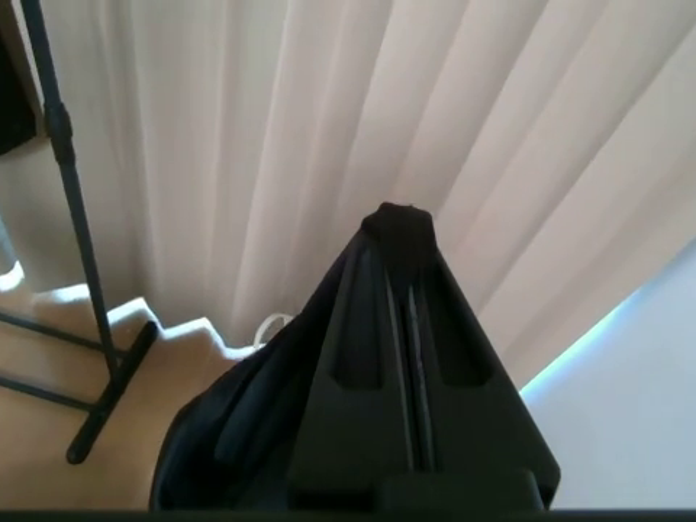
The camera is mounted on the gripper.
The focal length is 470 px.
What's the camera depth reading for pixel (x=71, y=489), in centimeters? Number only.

107.7

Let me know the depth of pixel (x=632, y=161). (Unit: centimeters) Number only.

71.3

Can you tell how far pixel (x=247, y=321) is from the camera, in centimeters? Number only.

127.5

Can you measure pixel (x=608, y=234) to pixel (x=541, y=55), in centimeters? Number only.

35.6

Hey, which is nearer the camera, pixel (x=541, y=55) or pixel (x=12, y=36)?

pixel (x=541, y=55)

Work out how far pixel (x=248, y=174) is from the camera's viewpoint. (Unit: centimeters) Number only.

90.3

